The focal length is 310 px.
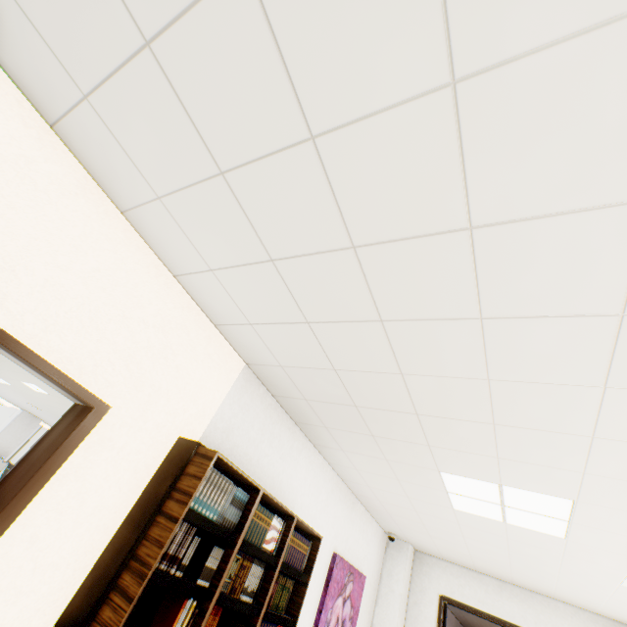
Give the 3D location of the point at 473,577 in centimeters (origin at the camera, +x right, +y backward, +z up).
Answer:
(263, -515, -434)

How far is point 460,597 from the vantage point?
505cm

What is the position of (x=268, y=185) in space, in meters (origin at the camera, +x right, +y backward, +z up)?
(-0.20, -1.43, 0.58)

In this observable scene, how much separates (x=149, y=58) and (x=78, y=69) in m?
0.41

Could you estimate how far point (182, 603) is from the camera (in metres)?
1.82

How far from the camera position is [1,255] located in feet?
4.85

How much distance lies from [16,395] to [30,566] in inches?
566

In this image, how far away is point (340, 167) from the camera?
1247 millimetres

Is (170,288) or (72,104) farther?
(170,288)

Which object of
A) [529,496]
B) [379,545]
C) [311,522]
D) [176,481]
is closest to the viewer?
[176,481]

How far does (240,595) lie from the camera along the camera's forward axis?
2.22 m

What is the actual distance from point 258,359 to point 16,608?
71.3 inches

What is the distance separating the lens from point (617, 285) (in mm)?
1185

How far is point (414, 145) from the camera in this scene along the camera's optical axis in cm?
110

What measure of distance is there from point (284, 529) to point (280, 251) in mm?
2359

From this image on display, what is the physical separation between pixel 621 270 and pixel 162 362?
2.43 m

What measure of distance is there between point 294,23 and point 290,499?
3.69 meters

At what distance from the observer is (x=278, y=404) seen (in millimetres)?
3189

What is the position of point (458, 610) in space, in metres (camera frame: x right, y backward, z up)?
(4.46, -9.60, -9.11)

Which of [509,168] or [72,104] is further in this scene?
[72,104]

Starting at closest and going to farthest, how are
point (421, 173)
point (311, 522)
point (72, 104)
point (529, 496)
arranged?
point (421, 173)
point (72, 104)
point (529, 496)
point (311, 522)

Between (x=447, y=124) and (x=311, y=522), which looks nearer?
(x=447, y=124)

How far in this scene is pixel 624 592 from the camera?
11.2ft
